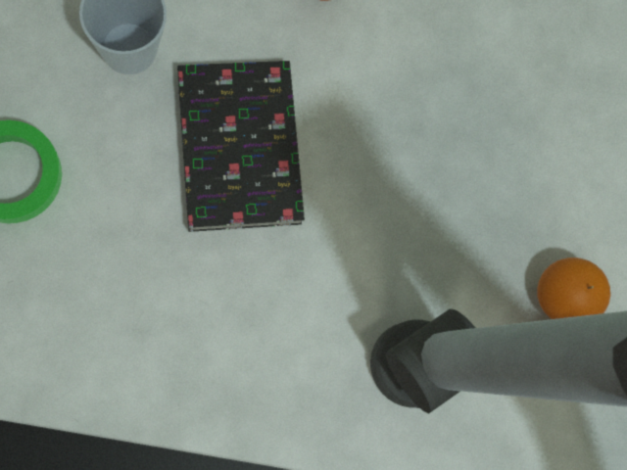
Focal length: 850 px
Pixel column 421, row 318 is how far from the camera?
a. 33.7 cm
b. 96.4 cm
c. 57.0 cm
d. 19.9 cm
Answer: b
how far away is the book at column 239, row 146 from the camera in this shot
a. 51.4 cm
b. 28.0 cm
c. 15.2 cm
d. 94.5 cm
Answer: d
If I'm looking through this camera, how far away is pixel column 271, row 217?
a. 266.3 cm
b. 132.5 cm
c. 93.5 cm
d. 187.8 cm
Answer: c
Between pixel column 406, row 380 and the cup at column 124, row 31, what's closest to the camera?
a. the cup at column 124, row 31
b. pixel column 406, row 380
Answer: b
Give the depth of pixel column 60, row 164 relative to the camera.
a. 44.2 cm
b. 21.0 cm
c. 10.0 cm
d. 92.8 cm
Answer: d
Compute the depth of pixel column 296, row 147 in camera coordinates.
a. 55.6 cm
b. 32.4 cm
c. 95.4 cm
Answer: c
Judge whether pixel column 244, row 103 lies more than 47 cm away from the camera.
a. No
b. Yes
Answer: b
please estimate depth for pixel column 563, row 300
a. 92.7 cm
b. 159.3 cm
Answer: a
